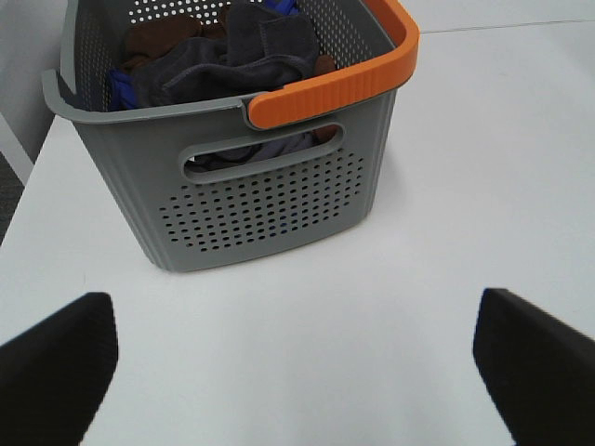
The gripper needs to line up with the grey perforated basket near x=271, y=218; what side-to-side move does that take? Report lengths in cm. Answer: left by 1.7
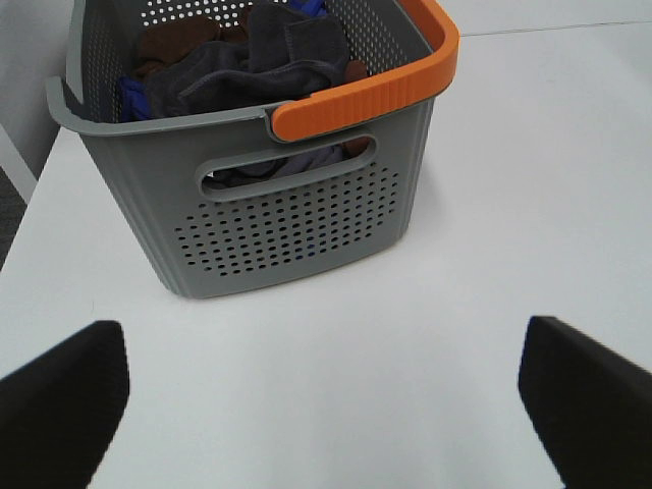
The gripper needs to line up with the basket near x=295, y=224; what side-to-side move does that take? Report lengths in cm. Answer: left by 1.7
